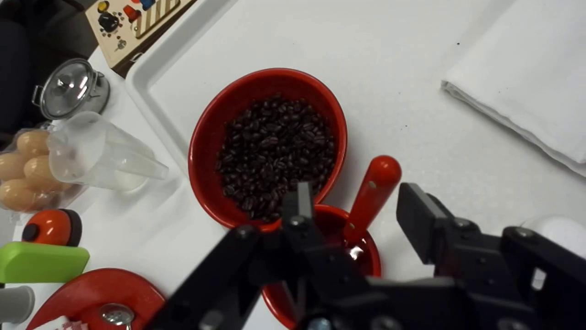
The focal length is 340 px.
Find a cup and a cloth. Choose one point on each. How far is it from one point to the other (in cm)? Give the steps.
Cup: pixel (100, 158), depth ≈ 34.5 cm
Cloth: pixel (518, 77), depth ≈ 28.8 cm
Offset across the image ≈ 39.6 cm
Depth offset = 34.5 − 28.8 = 5.7 cm
Straight-line distance = √(offset across the image² + depth offset²) = √(39.6² + 5.7²) = 40.0 cm
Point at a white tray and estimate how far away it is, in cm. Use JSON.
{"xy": [377, 47], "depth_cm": 36.6}
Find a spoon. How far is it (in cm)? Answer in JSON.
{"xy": [116, 314], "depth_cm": 36.9}
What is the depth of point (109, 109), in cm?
48.9
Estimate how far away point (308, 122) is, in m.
0.336
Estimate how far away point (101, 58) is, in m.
0.528
